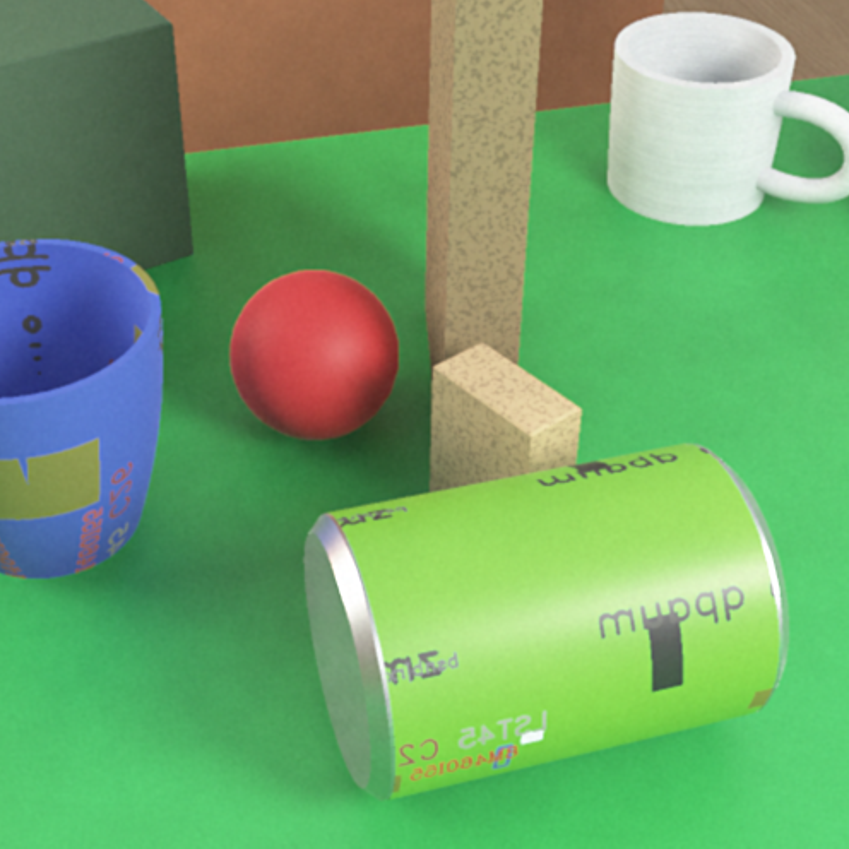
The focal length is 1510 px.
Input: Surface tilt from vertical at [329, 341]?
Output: 43°.
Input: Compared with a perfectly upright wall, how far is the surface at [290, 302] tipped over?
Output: 69°.
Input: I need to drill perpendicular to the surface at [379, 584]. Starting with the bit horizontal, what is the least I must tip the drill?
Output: 74°.
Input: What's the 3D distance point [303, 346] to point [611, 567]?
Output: 0.15 m.
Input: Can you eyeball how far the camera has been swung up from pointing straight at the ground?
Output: 51°.
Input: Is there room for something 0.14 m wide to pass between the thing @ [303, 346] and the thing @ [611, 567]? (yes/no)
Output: No.
